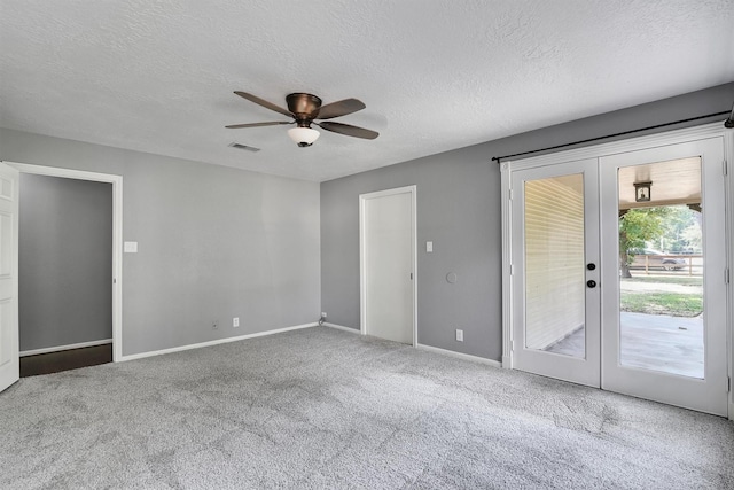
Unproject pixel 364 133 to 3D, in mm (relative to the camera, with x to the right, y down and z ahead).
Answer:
(-23, -885, 2770)

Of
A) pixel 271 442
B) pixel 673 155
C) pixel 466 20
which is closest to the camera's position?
pixel 466 20

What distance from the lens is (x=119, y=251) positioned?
4.02 m

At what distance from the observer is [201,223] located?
466cm

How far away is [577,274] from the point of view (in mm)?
3262

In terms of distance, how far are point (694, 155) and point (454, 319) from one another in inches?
103

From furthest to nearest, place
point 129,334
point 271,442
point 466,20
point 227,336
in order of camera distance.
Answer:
1. point 227,336
2. point 129,334
3. point 271,442
4. point 466,20

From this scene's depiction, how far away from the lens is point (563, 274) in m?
3.40

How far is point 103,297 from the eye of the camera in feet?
16.7

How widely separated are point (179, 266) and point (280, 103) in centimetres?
276

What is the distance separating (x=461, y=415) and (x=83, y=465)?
7.96ft

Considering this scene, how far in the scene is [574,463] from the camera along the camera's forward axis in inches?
80.0

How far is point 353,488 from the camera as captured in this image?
181cm

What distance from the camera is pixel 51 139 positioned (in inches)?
143

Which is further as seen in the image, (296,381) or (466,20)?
(296,381)

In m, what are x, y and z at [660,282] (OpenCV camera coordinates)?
(2.41, 0.31, 2.86)

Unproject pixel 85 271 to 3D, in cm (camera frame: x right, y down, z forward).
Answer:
(-399, 37, 494)

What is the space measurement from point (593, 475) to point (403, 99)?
278 cm

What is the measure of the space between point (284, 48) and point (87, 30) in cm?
107

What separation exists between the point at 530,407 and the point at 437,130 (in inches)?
103

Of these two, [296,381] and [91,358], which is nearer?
[296,381]

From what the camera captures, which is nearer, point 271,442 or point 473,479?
point 473,479

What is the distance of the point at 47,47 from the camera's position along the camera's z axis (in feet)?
6.83
